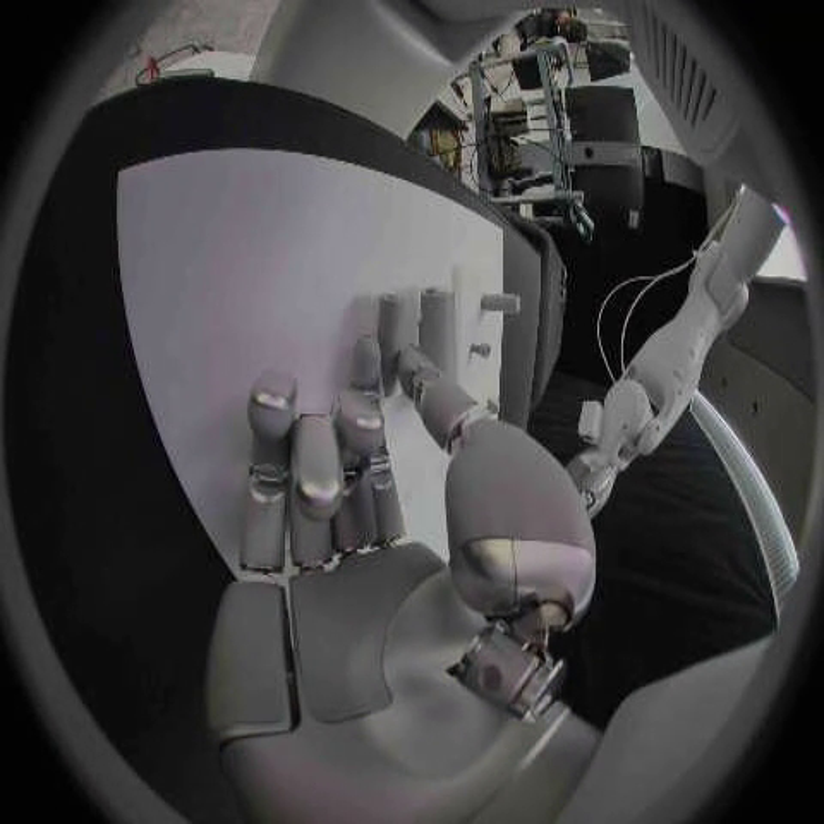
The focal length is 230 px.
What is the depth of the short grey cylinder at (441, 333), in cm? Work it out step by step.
Actual size ≈ 2.5 cm
Edge pixels: (419, 333), (455, 333)
Size in the image = 455 - 419 = 36 px
Distance = focal length * actual size / size in the image = 230 * 2.5 / 36 = 16.0 cm
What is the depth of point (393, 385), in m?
0.15
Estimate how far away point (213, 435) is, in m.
0.08
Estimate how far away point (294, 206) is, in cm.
8.5
